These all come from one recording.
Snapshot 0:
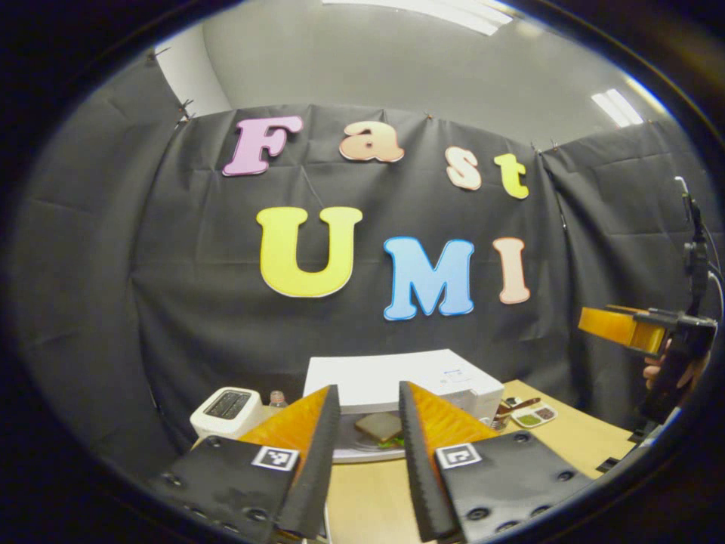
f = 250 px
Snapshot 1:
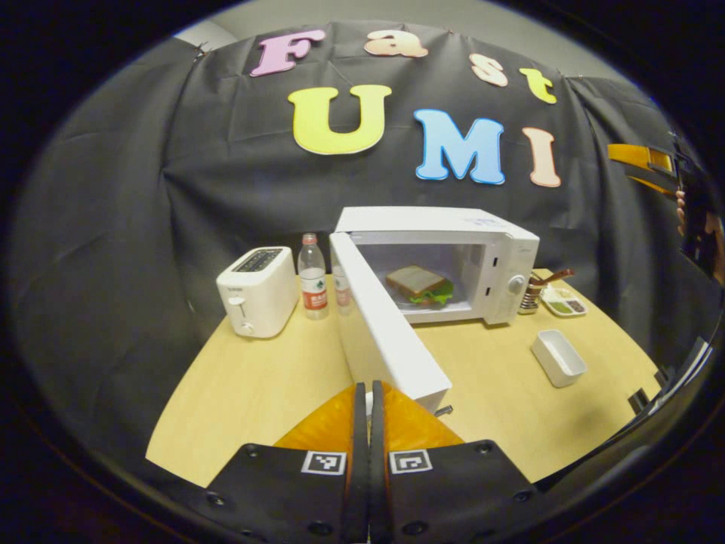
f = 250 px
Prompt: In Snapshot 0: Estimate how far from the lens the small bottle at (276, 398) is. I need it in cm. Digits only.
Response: 46.9

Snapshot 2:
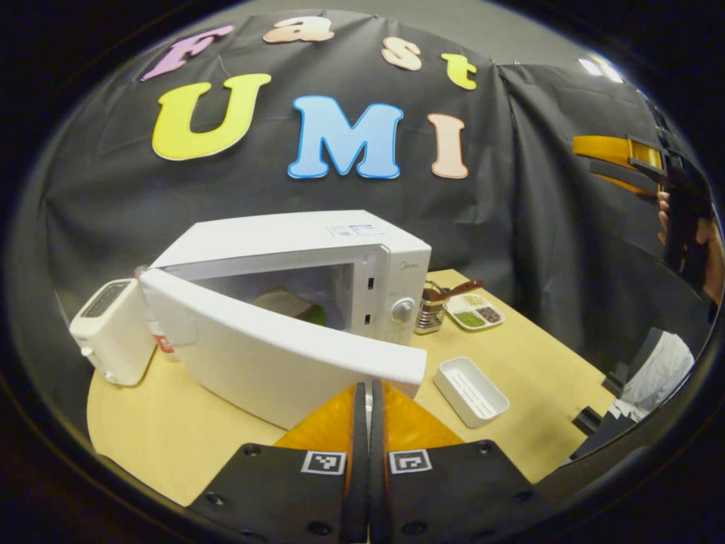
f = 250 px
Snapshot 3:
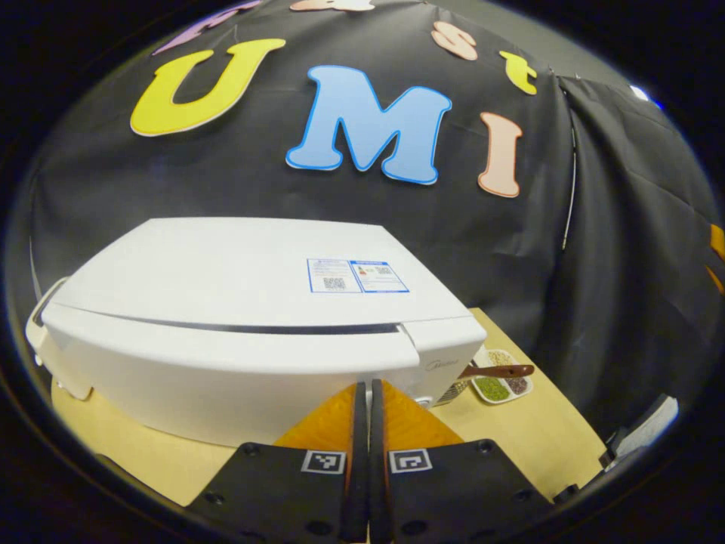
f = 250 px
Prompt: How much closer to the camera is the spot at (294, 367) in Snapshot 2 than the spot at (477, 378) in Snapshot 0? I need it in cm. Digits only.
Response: 30.0

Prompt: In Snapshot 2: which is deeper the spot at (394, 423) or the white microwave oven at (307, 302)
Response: white microwave oven at (307, 302)

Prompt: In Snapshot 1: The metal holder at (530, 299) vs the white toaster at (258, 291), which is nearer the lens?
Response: white toaster

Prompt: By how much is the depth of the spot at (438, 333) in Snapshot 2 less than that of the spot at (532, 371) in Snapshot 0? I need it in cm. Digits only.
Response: 25.8

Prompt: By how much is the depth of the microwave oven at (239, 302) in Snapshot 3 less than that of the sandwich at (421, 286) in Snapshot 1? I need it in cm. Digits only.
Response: 45.9

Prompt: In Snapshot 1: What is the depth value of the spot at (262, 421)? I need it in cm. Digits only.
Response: 31.6

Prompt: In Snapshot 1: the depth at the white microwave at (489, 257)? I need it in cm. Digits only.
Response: 48.2

